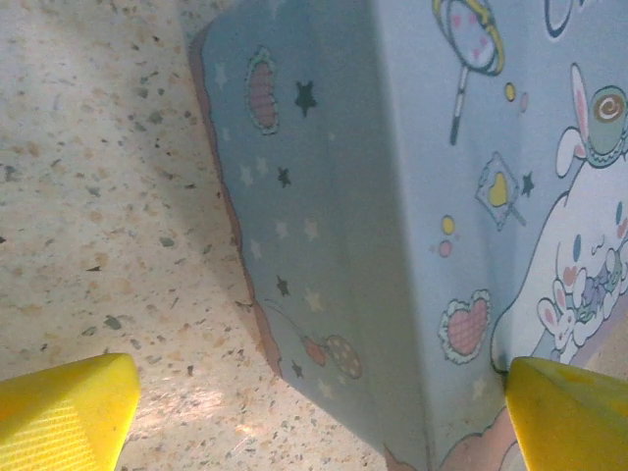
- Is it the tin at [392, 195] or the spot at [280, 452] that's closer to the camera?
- The tin at [392, 195]
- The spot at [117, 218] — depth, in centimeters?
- 10.3 centimetres
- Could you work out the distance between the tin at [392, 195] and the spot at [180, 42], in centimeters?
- 8.3 centimetres
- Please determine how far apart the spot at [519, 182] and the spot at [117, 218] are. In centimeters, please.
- 10.0 centimetres
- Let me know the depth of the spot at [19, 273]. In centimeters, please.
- 9.2 centimetres
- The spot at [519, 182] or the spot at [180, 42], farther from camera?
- The spot at [180, 42]
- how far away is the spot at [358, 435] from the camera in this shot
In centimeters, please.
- 9.9 centimetres
